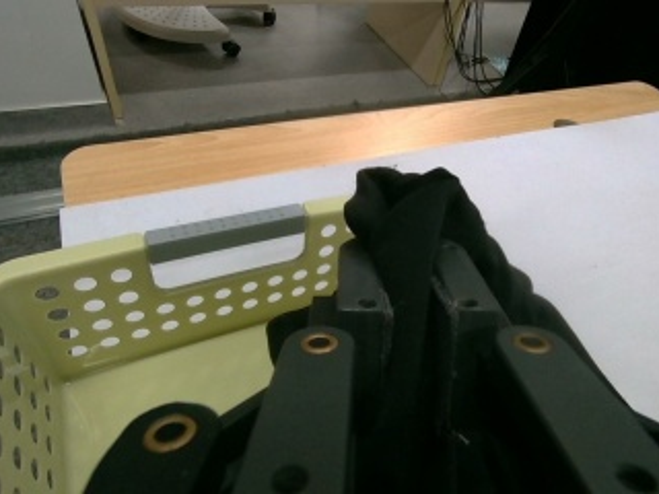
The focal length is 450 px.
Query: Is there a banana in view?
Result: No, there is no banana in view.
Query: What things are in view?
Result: A black gripper holding black cloth, a yellow-green basket with a grey handle, a wooden table with a white covering, and some cables in the background.
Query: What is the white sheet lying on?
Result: A wooden table.
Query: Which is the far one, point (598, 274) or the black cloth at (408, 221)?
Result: Point (598, 274).
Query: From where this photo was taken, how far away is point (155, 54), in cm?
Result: Approximately 161.4 cm.
